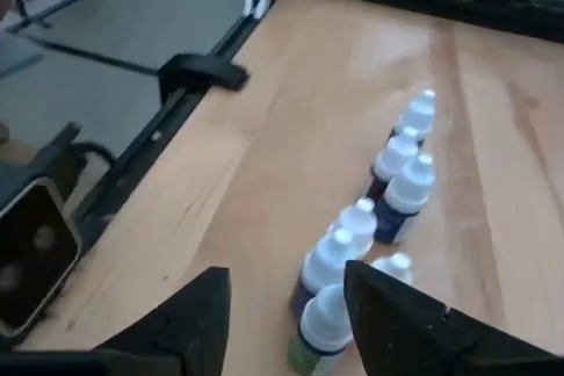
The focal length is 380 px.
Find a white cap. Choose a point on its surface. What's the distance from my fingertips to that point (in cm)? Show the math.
Where the fingertips would meet: pixel (288, 274), depth ~ 10.9 cm
White cap: pixel (324, 320), depth ~ 11.3 cm
Ahead = object depth - fingertip depth = 11.3 - 10.9 = 0.4 cm
Right of the fingertips ~ 1.1 cm
Down from the fingertips ~ 1.5 cm
Straight-line distance = sqrt(ahead**2 + right**2 + down**2) = sqrt(0.4**2 + 1.1**2 + 1.5**2) = 1.9 cm
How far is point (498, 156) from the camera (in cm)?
24.4
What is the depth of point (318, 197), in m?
0.20
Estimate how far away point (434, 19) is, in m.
0.40
